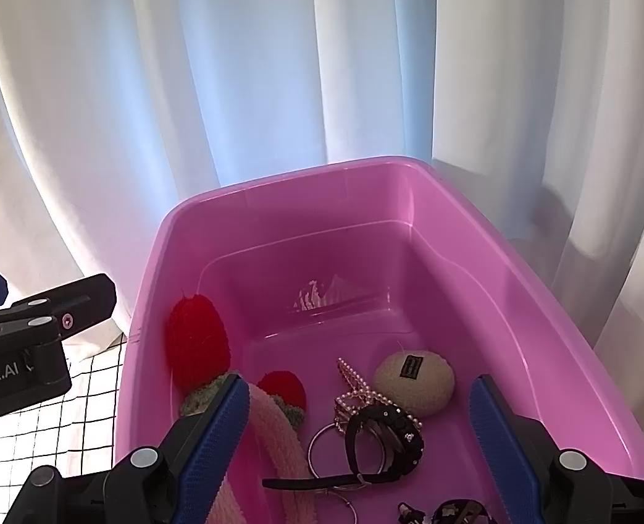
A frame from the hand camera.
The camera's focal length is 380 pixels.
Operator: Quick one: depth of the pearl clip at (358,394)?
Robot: Roughly 339 millimetres
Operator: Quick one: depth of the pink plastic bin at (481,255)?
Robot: Roughly 253 millimetres
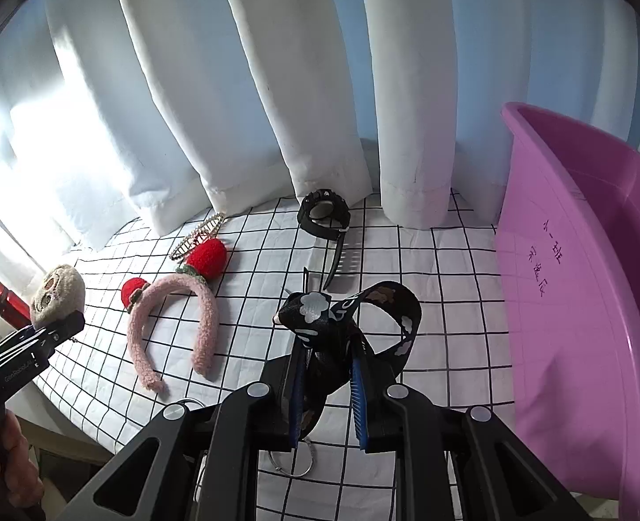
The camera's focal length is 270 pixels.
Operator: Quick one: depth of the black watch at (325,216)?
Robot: Roughly 378 millimetres
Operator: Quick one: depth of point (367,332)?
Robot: Roughly 272 millimetres
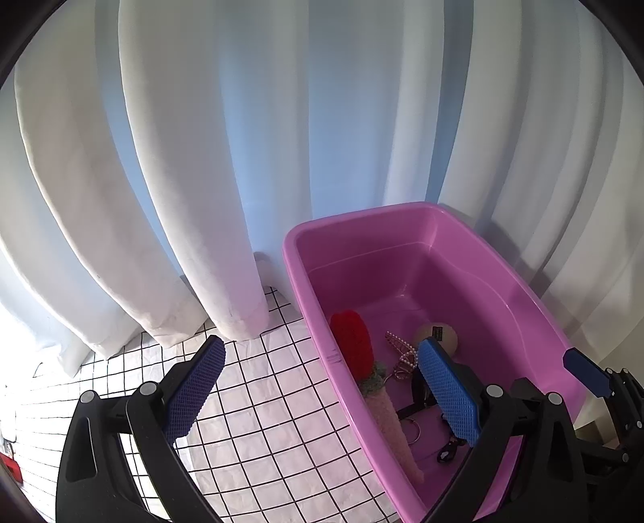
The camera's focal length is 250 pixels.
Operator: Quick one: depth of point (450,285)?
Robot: Roughly 339 millimetres
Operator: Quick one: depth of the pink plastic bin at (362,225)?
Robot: Roughly 279 millimetres
